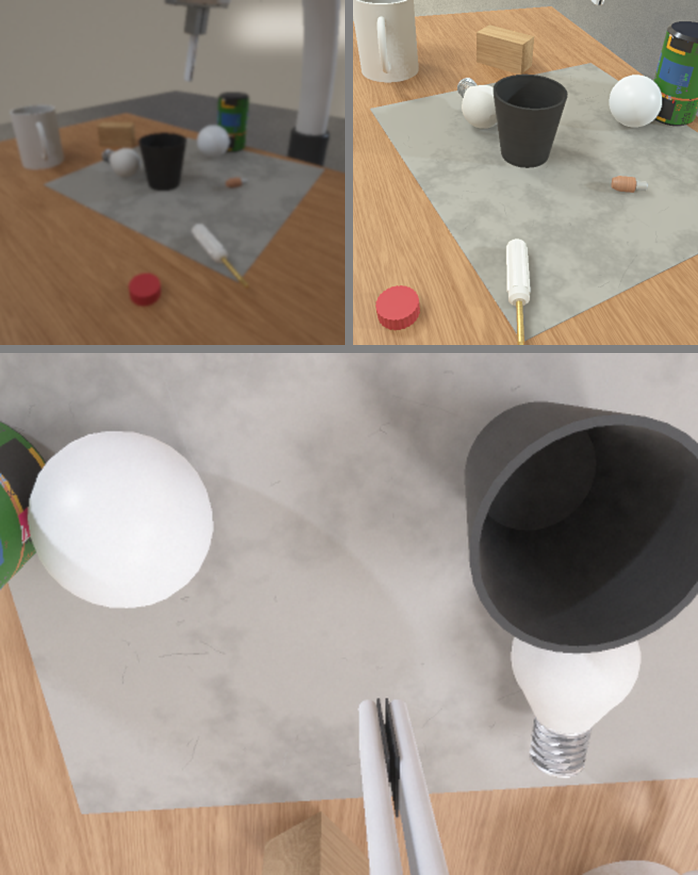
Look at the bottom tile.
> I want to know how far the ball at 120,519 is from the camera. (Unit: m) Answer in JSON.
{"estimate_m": 0.237}
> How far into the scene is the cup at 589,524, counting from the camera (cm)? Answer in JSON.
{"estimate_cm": 28.9}
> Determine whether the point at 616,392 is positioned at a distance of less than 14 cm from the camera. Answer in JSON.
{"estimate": false}
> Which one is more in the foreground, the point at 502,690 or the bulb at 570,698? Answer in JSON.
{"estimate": "bulb at 570,698"}
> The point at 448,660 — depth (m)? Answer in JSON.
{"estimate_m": 0.340}
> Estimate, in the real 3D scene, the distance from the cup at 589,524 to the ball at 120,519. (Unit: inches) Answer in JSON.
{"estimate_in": 7.2}
